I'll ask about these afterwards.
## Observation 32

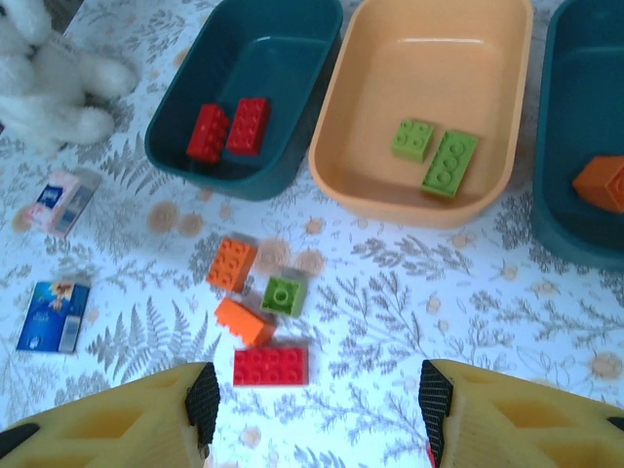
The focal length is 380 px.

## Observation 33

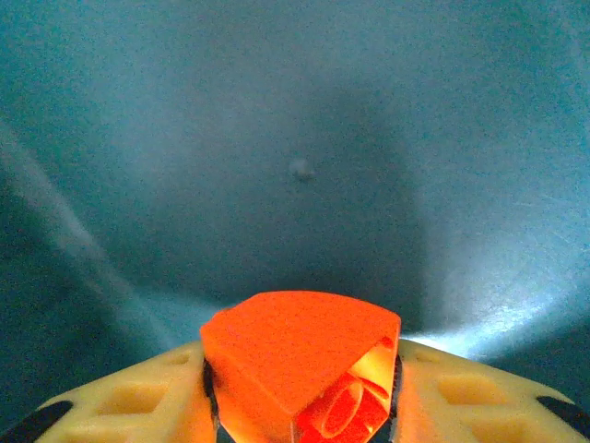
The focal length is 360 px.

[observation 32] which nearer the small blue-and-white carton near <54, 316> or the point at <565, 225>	The point at <565, 225>.
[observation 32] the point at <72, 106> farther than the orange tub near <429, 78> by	72 mm.
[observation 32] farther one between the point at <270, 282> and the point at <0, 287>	The point at <0, 287>.
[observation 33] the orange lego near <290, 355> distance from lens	74 mm.
